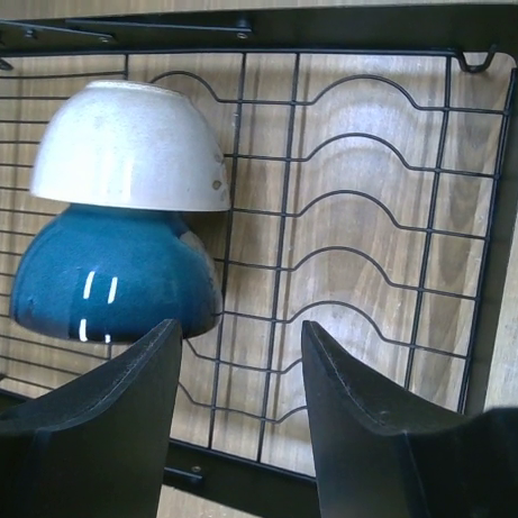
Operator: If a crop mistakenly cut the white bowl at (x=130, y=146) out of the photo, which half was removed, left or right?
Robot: Left.
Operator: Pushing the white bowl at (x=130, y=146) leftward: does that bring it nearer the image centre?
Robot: No.
